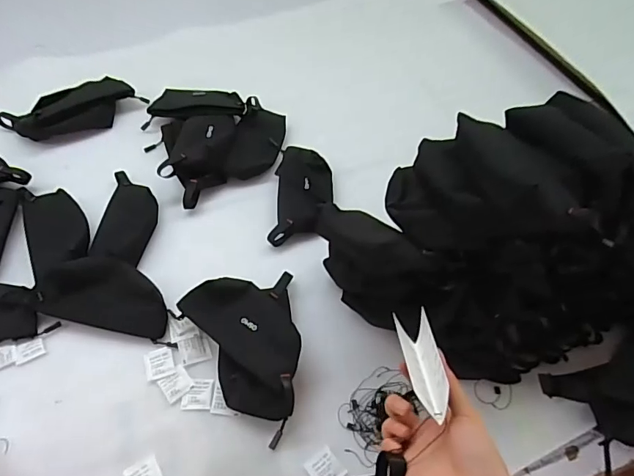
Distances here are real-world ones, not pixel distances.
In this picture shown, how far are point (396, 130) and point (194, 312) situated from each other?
0.547 metres

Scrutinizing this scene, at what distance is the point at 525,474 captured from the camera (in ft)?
1.893

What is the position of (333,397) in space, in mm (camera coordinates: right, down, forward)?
(22, 216, 612)

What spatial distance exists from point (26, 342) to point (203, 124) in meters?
0.476

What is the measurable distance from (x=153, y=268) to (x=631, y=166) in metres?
0.632

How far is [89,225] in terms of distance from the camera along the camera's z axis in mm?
724

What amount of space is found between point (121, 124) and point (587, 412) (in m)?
0.936

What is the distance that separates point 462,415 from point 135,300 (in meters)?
0.484

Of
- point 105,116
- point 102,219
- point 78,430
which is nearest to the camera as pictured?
point 78,430

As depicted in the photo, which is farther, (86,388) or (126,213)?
(126,213)

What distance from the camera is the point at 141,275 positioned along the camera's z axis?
0.676 m

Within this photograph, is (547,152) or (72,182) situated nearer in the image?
(547,152)

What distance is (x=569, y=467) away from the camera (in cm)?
58.9

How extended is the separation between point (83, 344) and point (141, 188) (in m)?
0.280

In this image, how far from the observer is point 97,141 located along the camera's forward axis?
0.864m

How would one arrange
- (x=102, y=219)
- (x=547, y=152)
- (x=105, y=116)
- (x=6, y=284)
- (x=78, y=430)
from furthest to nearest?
(x=105, y=116) > (x=102, y=219) > (x=6, y=284) > (x=78, y=430) > (x=547, y=152)

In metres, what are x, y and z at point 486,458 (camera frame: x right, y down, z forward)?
(0.128, 0.168, 0.349)

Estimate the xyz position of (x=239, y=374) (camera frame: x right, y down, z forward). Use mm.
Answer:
(-102, 177, 576)

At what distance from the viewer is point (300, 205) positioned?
76.3 cm

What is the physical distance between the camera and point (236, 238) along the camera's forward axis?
751mm

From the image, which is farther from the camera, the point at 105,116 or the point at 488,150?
the point at 105,116

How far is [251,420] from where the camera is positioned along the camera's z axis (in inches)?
22.98

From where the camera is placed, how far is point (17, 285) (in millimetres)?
646
